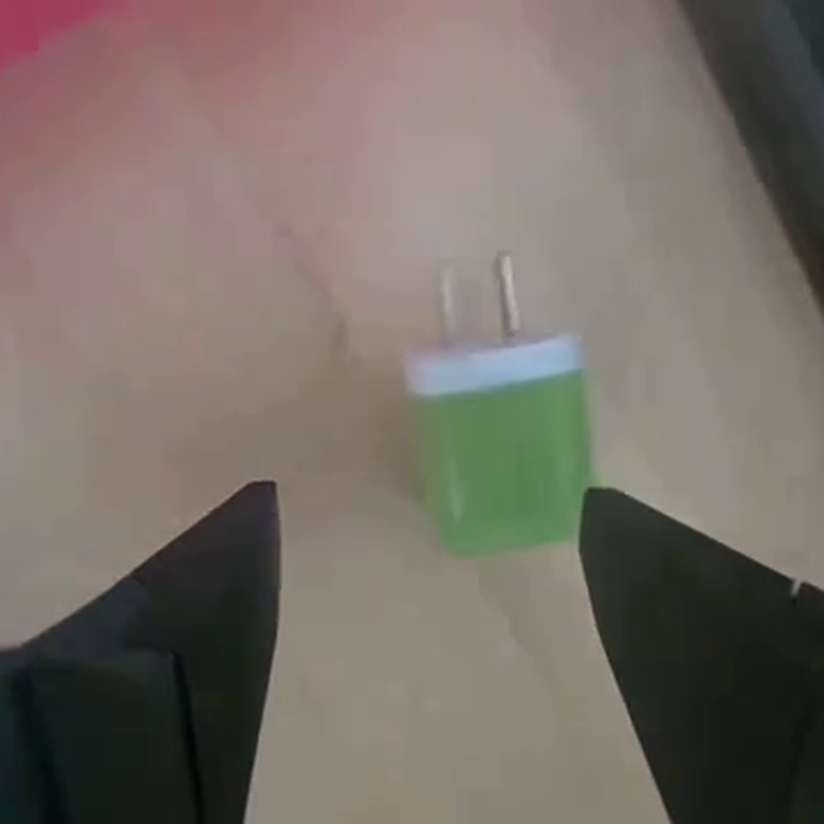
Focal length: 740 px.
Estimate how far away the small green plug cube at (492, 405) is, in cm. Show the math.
True size: about 3.2 cm
Edges: (417, 417), (585, 392)
Apparent size = sqrt((585 - 417)^2 + (417 - 392)^2) = 170 px
Distance from the camera = focal length * true size / apparent size = 740 * 3.2 / 170 = 13.9 cm
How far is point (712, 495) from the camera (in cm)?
17.9
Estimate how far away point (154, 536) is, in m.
0.166
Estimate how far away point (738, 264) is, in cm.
17.1
